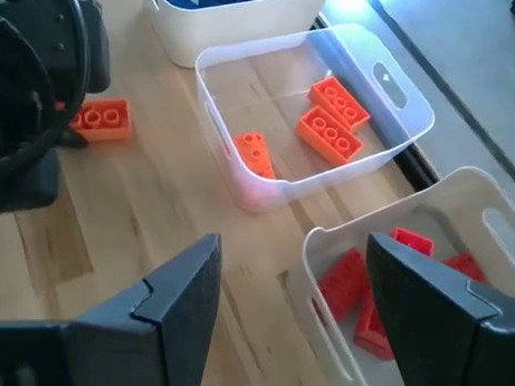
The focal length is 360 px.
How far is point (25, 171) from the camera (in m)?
0.224
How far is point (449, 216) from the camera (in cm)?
36.1
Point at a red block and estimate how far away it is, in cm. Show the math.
Location: (344, 281)
Endpoints: (330, 269), (360, 297)
Size in the image = sqrt((360 - 330)^2 + (297 - 269)^2) = 41 px
Physical size ≈ 3.4 cm
Distance from the camera = focal length * physical size / size in the image = 360 * 3.4 / 41 = 29.9 cm
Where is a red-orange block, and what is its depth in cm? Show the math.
Location: (102, 119)
Endpoints: (100, 100), (101, 140)
Size in the image = sqrt((101 - 100)^2 + (140 - 100)^2) = 40 px
Physical size ≈ 3.9 cm
Distance from the camera = focal length * physical size / size in the image = 360 * 3.9 / 40 = 35.1 cm
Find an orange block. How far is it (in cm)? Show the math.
Location: (322, 133)
Endpoints: (317, 150), (339, 123)
Size in the image = sqrt((339 - 317)^2 + (150 - 123)^2) = 35 px
Physical size ≈ 3.8 cm
Distance from the camera = focal length * physical size / size in the image = 360 * 3.8 / 35 = 39.1 cm
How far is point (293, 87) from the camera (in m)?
0.428
